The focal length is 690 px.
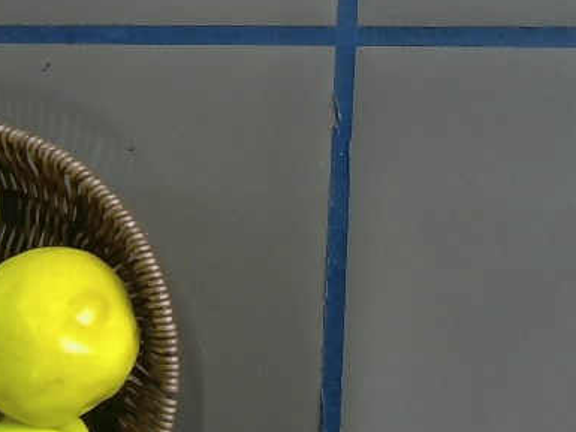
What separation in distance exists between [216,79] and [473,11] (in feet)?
0.433

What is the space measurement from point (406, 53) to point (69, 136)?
0.589 ft

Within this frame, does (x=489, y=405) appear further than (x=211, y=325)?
No

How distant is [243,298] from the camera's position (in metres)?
0.351

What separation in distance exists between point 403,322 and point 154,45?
18.8cm

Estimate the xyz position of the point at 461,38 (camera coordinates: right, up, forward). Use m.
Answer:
(0.084, 0.087, 0.329)

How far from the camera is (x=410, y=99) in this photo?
0.333 m

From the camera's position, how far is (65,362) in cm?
29.0

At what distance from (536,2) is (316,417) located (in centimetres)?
22.8

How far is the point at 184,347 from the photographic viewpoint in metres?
0.357

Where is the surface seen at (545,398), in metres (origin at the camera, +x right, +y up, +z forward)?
(0.121, -0.086, 0.327)

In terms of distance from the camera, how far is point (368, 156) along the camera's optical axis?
0.338 m

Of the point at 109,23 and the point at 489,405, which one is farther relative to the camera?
the point at 109,23

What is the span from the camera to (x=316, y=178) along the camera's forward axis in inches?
13.51

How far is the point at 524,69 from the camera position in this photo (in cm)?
32.3

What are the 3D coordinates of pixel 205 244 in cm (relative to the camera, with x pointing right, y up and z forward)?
(-4.2, -1.4, 35.4)

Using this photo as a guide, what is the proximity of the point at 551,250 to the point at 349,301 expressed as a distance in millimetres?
99

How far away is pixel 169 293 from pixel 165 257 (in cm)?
1.8

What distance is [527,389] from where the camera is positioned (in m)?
0.328

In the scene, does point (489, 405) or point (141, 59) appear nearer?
point (489, 405)

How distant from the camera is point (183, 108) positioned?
354 mm
